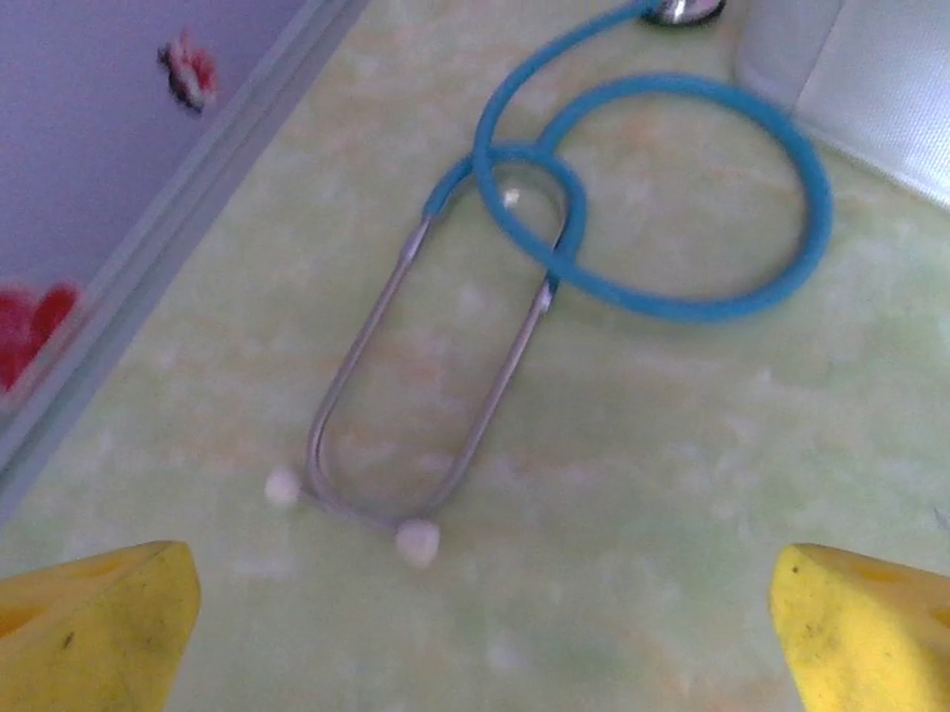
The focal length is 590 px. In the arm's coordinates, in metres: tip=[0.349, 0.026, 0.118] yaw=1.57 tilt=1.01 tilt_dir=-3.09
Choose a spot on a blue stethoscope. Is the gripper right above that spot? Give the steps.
Blue stethoscope: at (578, 217)
Going straight down, the gripper lands at: (509, 605)
Error right in the picture ≈ 0.031 m
Error up in the picture ≈ 0.151 m
Picture right, in the arm's axes = (cos(yaw), sin(yaw)) = (cos(1.57), sin(1.57)) = (0.001, 1.000)
Picture up, in the arm's axes = (-sin(yaw), cos(yaw)) = (-1.000, 0.001)
Move = error right × picture right + error up × picture up = 0.031 × (0.001, 1.000) + 0.151 × (-1.000, 0.001) = (-0.151, 0.031) m
New position = tip + move = (0.349, 0.026) + (-0.151, 0.031) = (0.198, 0.057) m
Length of the move = √((-0.151)² + 0.031²) = 0.154 m
Lined up (within 0.02 m)? 0.154 ≥ 0.02, so no
